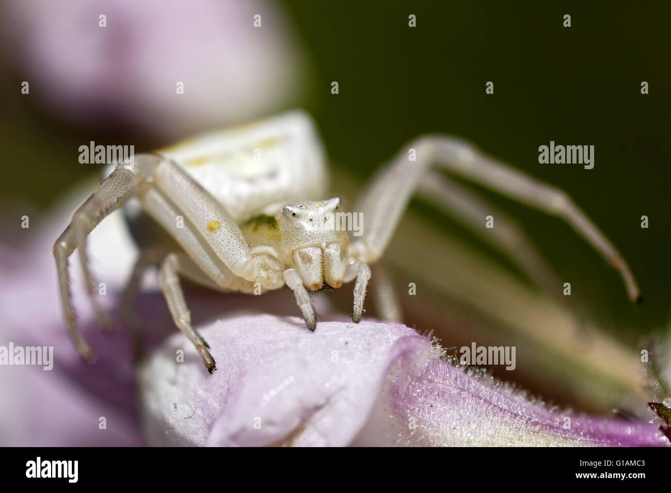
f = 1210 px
(1) So is the white crab spider near (278,212) further from the camera than 2.1 centimeters, would you say? (yes/no)
Solution: Yes
(2) Depth reading at the spot at (625,7)? Use a full sentence.
Solution: Looking through the camera, the spot at (625,7) is about 4.5 centimeters away.
(3) Please compute the straight-line distance between the white crab spider near (278,212) and the spot at (651,128). Use a full sentence.
Solution: From the white crab spider near (278,212) to the spot at (651,128) it is 1.8 centimeters.
(4) Please report the distance between the lens and the spot at (651,128). Use a full sentence.
Solution: The camera's distance to the spot at (651,128) comes out to 4.6 centimeters.
(5) How far does the spot at (179,399) lie from the point of view of this shot? Use a full sentence.
Solution: The depth of the spot at (179,399) is 3.2 centimeters.
(6) Let me check the distance from the spot at (179,399) to the spot at (593,354). Use a full sentence.
Solution: Measured in 3D, the distance from the spot at (179,399) to the spot at (593,354) is 1.5 centimeters.
